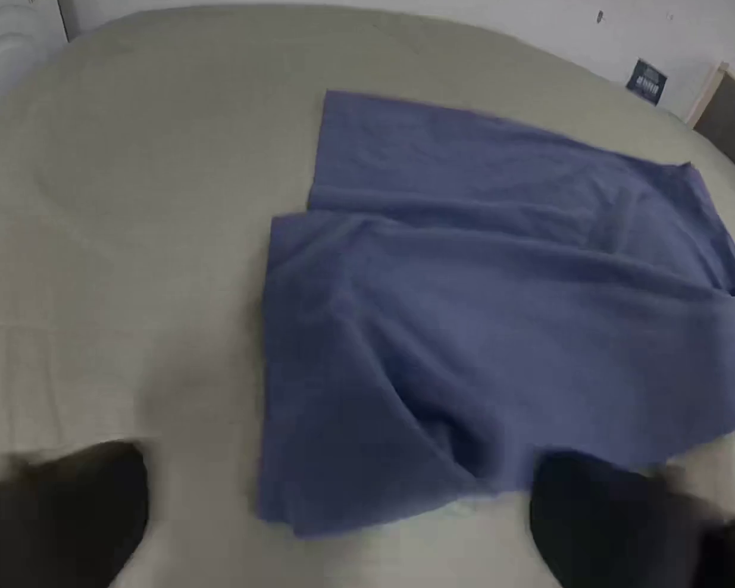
[request] I'd like to know which is nearer the camera: the spot at column 103, row 392 or the spot at column 223, row 250.
[reply] spot at column 103, row 392
[request] How much distance separates the camera from the spot at column 217, row 424? Give it in centimeters. No need to be exact. Leave out the unit.
[reply] 13
[request] checking depth order, the spot at column 532, row 191 or the spot at column 385, row 584 nearer the camera?
[reply] spot at column 385, row 584
[request] Is the spot at column 563, row 122 farther from the camera than the spot at column 162, row 93? (Y/N)
[reply] Y
